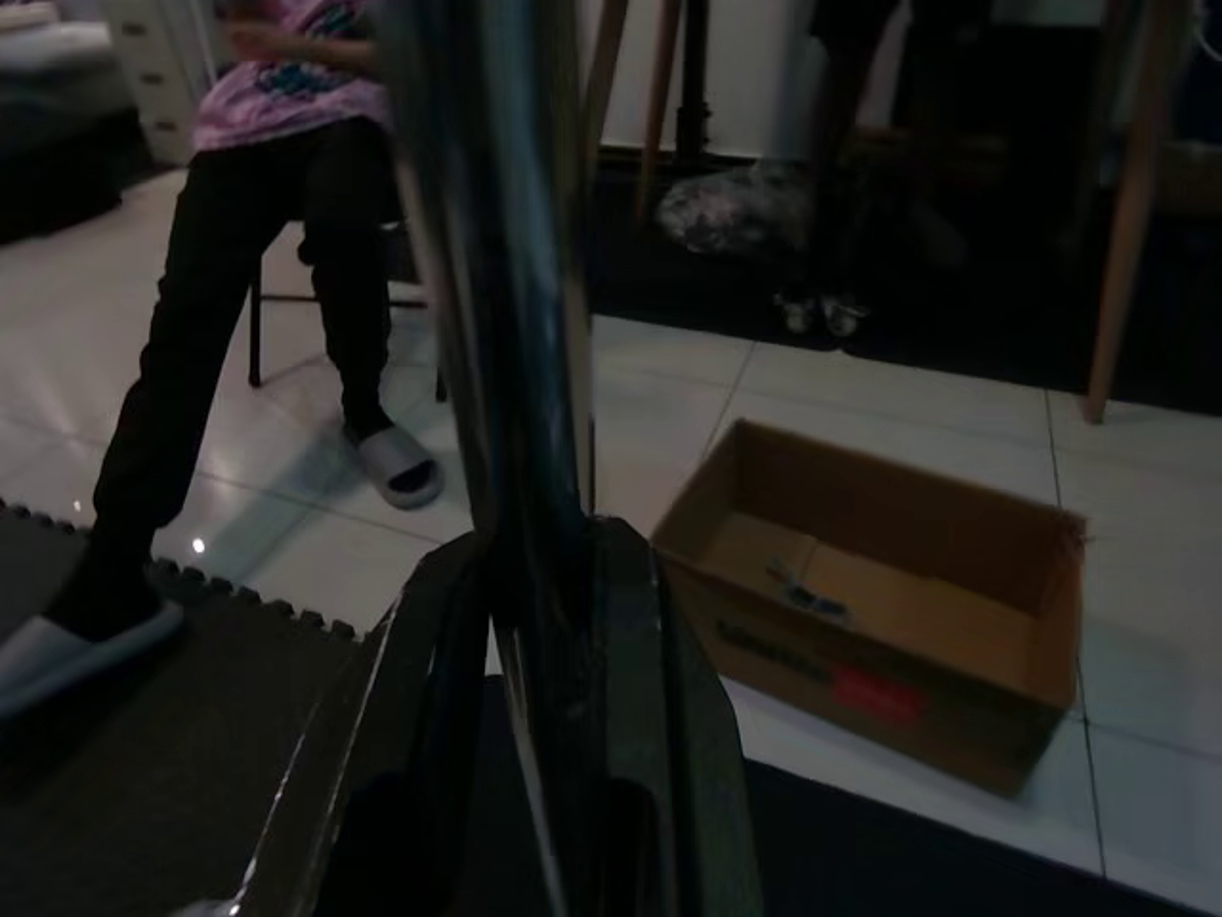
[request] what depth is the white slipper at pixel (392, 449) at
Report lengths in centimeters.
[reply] The camera is separated from the white slipper at pixel (392, 449) by 116.5 cm.
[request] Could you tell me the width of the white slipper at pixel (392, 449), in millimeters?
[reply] Width-wise, the white slipper at pixel (392, 449) comes in at 91 mm.
